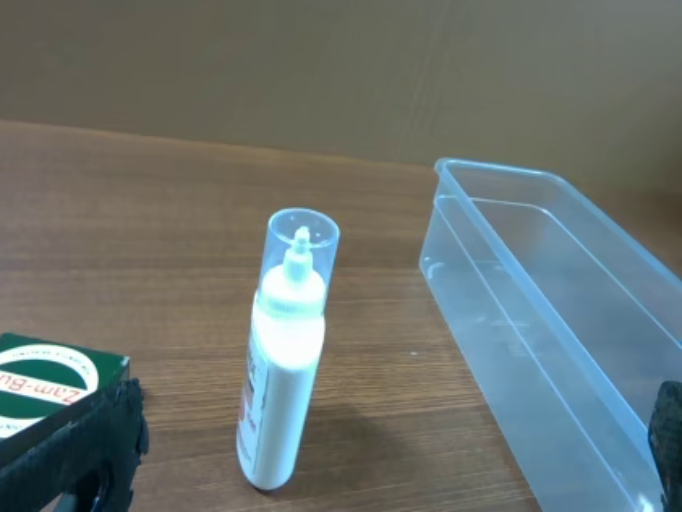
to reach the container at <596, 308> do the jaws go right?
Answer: Yes
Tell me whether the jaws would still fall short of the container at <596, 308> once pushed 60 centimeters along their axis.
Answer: No
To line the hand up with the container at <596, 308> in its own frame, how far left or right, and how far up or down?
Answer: 16.0 centimeters to the right / 18.1 centimeters down
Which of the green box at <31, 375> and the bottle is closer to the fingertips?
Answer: The bottle
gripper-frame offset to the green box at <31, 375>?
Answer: 18.0 centimeters to the left / 10.6 centimeters down / 12.3 centimeters forward
